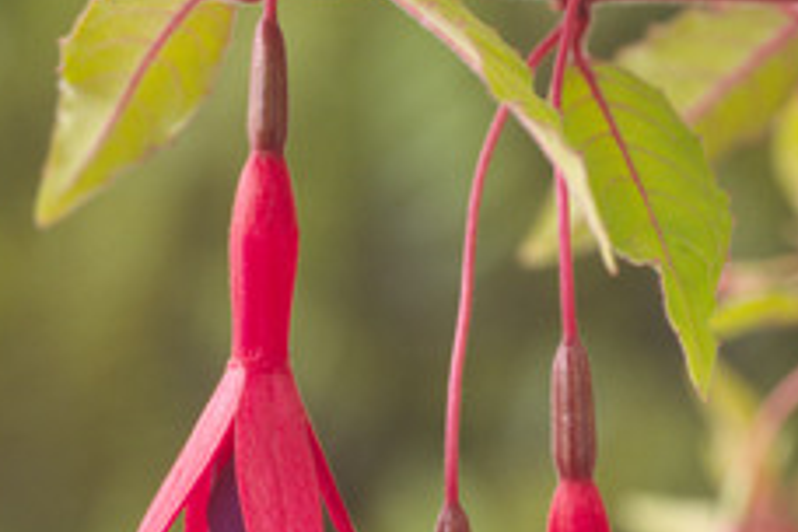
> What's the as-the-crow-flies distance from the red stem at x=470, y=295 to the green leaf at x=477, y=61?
approximately 27 millimeters
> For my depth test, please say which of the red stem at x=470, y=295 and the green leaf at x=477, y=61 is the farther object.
the red stem
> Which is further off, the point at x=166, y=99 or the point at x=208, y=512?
the point at x=166, y=99
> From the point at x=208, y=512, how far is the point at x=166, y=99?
approximately 39 millimeters
